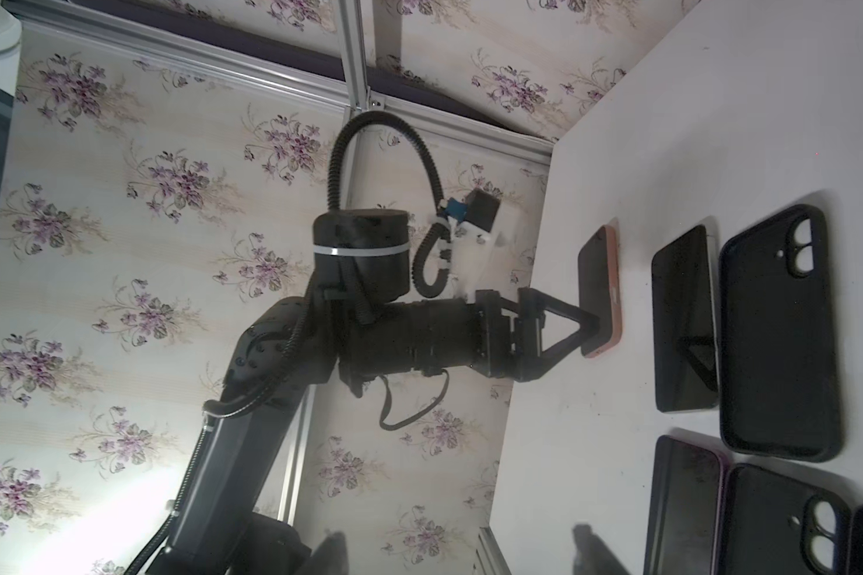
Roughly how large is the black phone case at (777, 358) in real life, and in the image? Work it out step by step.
Actual size ≈ 15.3 cm
Endpoints: (771, 217), (782, 456)
Size in pixels = √((782 - 771)² + (456 - 217)²) = 239 px
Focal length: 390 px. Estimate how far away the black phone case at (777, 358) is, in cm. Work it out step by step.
Depth = focal length · actual size / size in pixels = 390 · 15.3 / 239 = 25.0 cm
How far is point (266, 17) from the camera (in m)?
0.670
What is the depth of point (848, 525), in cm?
20.3
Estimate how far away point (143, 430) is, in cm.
71.4
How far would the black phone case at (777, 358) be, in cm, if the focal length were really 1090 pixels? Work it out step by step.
Depth = focal length · actual size / size in pixels = 1090 · 15.3 / 239 = 69.8 cm
